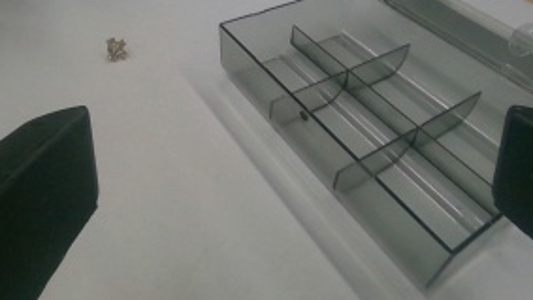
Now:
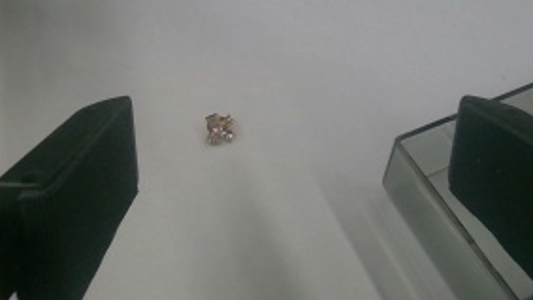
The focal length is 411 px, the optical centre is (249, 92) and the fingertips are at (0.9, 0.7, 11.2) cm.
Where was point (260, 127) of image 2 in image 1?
[145, 47]
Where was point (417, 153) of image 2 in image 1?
[235, 31]
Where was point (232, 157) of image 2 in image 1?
[125, 67]
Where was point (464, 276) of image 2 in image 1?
[268, 102]
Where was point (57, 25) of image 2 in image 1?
out of view
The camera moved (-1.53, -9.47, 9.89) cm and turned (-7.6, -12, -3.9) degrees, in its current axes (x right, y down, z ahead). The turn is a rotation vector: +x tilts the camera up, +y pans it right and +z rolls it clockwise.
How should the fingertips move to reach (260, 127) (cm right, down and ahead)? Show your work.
Same point in image 1: (145, 47)
Lens distortion: small
Without the rotation = (145, 47) rotated by (7.6, 12, 3.9) degrees = (237, -11)
Disparity in y = -11 - 127 = -138 px
Pixels from centre = -11 - 92 = -103 px
Depth = (focal length · move down - pixels from centre · move ahead) / disparity = (411 · (-9.47) - (-103) · 9.89) / (-138) = (-3892.17 - (-1018.67)) / (-138) = -2873.5 / (-138) = 20.8 cm
Right of the camera = (x - centre x) · depth / focal length = (260 - 249) · 20.8 / 411 = 0.6 cm
Down from the camera = (y - centre y) · depth / focal length = (127 - 92) · 20.8 / 411 = 1.8 cm
Offset = (right, down, depth) - fingertips = (0.6, 1.8, 20.8) - (0.9, 0.7, 11.2) = (-0.3, 1.1, 9.6) cm
Would closing now pinch that exact spot? no
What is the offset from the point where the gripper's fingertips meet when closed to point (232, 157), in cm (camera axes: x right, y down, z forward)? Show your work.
Same point in image 1: (125, 67)
Lens distortion: small
Without the rotation = (125, 67) rotated by (7.6, 12, 3.9) degrees = (217, 8)
Disparity in y = 8 - 157 = -149 px
Pixels from centre = 8 - 92 = -84 px
Depth = (focal length · move down - pixels from centre · move ahead) / disparity = (411 · (-9.47) - (-84) · 9.89) / (-149) = (-3892.17 - (-830.76)) / (-149) = -3061.41 / (-149) = 20.5 cm
Right of the camera = (x - centre x) · depth / focal length = (232 - 249) · 20.5 / 411 = -0.8 cm
Down from the camera = (y - centre y) · depth / focal length = (157 - 92) · 20.5 / 411 = 3.2 cm
Offset = (right, down, depth) - fingertips = (-0.8, 3.2, 20.5) - (0.9, 0.7, 11.2) = (-1.7, 2.5, 9.3) cm
Would closing now pinch that exact spot? no
